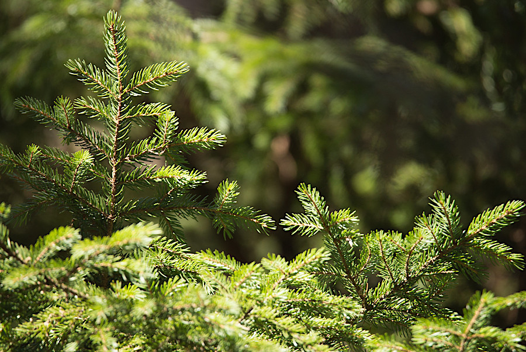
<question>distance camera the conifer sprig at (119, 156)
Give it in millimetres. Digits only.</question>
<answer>600</answer>
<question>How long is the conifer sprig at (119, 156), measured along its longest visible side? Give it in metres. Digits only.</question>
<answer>0.300</answer>
